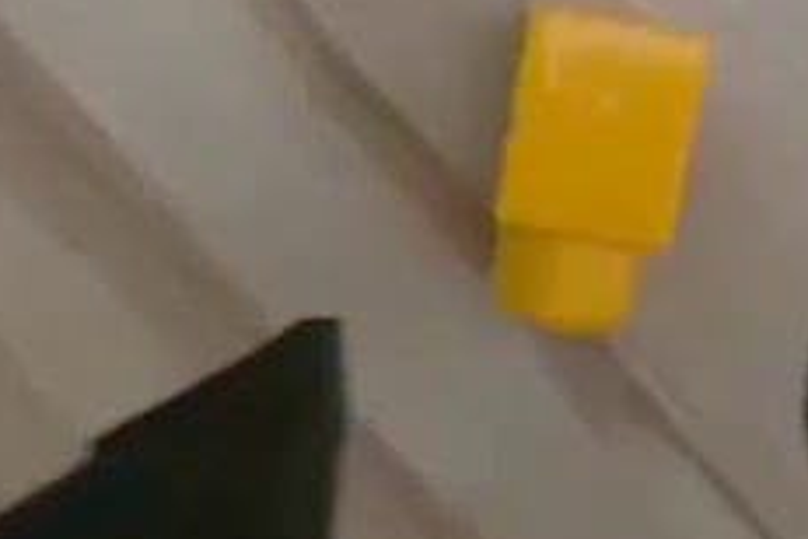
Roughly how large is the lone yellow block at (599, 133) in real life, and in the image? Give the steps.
True size ≈ 6.1 cm
Opposite edges: (559, 335), (622, 19)
Size in pixels = √((622 - 559)² + (335 - 19)²) = 322 px
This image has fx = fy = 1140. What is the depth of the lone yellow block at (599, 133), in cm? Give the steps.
Depth = focal length · true size / size in pixels = 1140 · 6.1 / 322 = 21.6 cm
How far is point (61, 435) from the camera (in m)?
0.24
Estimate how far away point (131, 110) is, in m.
0.23
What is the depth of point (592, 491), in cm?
24.7
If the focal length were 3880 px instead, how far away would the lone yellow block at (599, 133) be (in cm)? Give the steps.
Depth = focal length · true size / size in pixels = 3880 · 6.1 / 322 = 73.5 cm
